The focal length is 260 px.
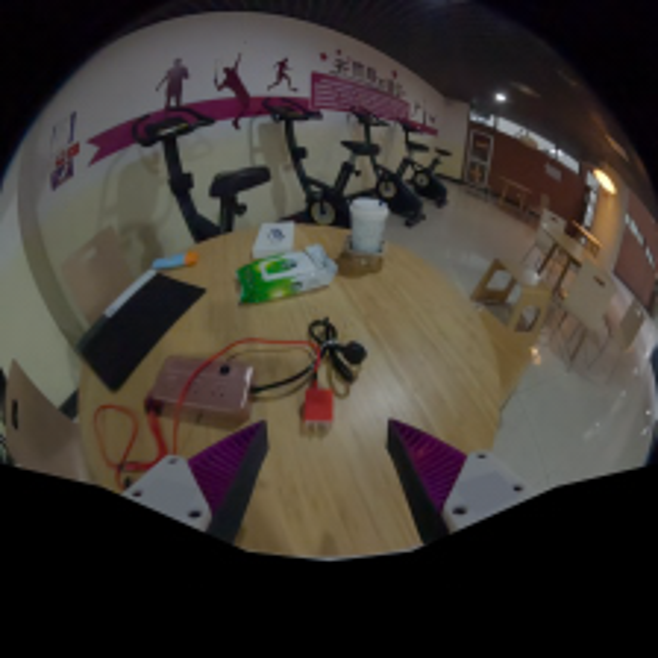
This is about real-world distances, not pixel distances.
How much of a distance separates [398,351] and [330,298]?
0.180m

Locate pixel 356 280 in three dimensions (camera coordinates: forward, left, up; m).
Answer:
(0.571, -0.062, 0.107)

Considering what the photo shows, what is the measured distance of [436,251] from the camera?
240.3 centimetres

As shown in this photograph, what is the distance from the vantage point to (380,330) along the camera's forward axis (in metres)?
0.462

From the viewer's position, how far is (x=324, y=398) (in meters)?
0.332

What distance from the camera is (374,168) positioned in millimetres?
2687

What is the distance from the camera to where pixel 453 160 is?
466.9 cm

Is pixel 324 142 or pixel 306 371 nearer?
pixel 306 371

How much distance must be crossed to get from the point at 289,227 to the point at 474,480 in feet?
2.451

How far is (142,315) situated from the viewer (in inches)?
18.09

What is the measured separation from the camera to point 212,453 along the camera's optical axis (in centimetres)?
10.1

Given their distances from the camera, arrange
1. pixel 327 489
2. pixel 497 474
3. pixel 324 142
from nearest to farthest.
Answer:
pixel 497 474, pixel 327 489, pixel 324 142

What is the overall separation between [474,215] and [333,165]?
2509 millimetres

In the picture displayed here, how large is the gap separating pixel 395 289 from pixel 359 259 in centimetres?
11.1

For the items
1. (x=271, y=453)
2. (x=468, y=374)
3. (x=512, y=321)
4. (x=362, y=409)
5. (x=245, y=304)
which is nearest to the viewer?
(x=271, y=453)

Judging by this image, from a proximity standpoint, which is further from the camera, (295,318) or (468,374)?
(295,318)

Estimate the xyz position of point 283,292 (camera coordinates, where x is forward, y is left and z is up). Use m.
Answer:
(0.510, 0.092, 0.072)

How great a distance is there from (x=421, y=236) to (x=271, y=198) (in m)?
1.660

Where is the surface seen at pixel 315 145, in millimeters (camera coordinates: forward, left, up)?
(2270, 145, 1980)

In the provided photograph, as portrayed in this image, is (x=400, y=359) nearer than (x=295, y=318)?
Yes

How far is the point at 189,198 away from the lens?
1237 millimetres

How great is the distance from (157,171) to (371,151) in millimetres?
1565

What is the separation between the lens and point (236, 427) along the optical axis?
1.056 ft
